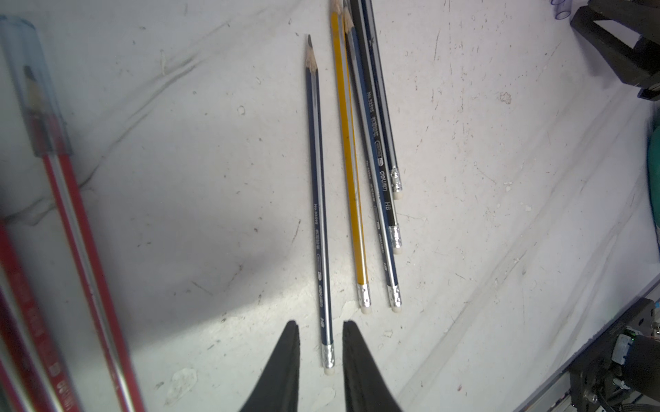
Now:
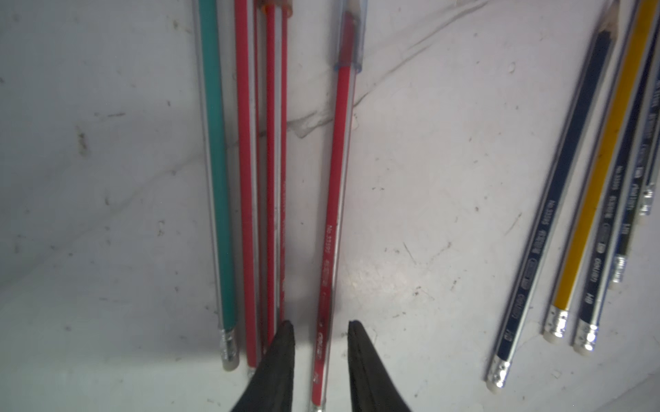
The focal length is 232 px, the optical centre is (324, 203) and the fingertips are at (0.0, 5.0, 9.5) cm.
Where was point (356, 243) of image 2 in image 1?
[139, 300]
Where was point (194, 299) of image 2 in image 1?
out of view
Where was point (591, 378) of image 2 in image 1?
[420, 325]
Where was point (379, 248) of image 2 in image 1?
[167, 294]
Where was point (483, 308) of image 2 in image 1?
[297, 307]
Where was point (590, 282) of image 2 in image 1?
[382, 253]
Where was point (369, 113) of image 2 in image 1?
[106, 182]
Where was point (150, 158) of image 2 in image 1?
out of view
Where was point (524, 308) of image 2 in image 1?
[325, 296]
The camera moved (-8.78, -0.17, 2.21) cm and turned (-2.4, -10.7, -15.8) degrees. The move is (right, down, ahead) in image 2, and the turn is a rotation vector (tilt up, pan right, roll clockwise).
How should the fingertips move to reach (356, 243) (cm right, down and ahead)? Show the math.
In image 1: (139, 300)
Lens distortion: small
Without the rotation = (139, 300) rotated by (2.4, 10.7, 15.8) degrees = (188, 237)
Disparity in x = 188 - 356 = -168 px
Pixels from centre = 188 - 324 = -136 px
Depth = (focal length * move right - pixels from centre * move ahead) / disparity = (232 * (-8.78) - (-136) * 2.21) / (-168) = (-2036.96 - (-300.56)) / (-168) = -1736.4 / (-168) = 10.3 cm
Right of the camera = (x - centre x) * depth / focal length = (356 - 324) * 10.3 / 232 = 1.4 cm
Down from the camera = (y - centre y) * depth / focal length = (243 - 203) * 10.3 / 232 = 1.8 cm
From the fingertips = (right, down, depth) - fingertips = (1.4, 1.8, 10.3) - (0.0, 5.0, 9.5) = (1.4, -3.2, 0.8) cm
Between the fingers? no
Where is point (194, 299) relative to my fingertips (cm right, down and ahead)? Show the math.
In image 1: out of view, so can't triangulate
Estimated depth ~ 9.7 cm
Right of the camera ~ -5.4 cm
Down from the camera ~ 3.8 cm
From the fingertips = (right, down, depth) - fingertips = (-5.4, 3.8, 9.7) - (0.0, 5.0, 9.5) = (-5.4, -1.2, 0.2) cm
Between the fingers? no
